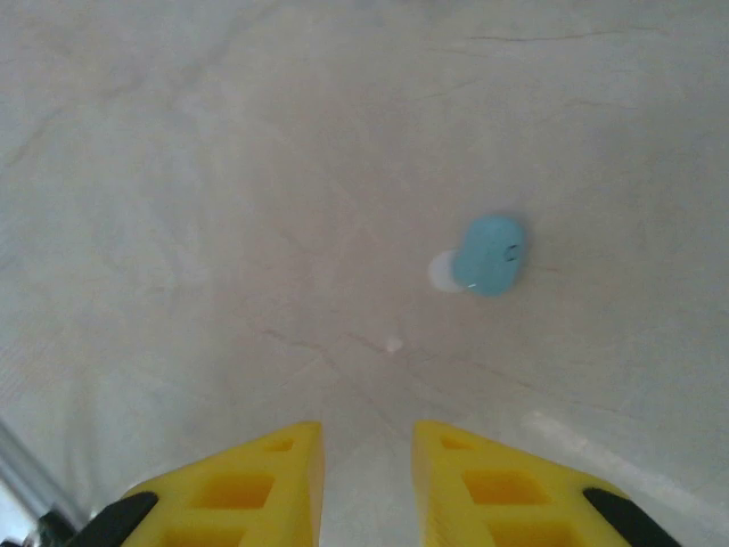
Prompt: Depth of the loose earbud at (490,253) from the viewer? Round it. Tell me briefly.
Response: The camera is 4 in from the loose earbud at (490,253).

Prompt: what depth is the spot at (374,470) at
Round it. Tell me briefly.
Response: Depth: 7 in.

Prompt: Say which is more distant from the camera: the spot at (280,339) or the spot at (368,174). Tell me briefly.
Response: Looks like the spot at (280,339).

Prompt: Range to the spot at (213,258)? Round it. Tell me briefly.
Response: The depth is 7 in.

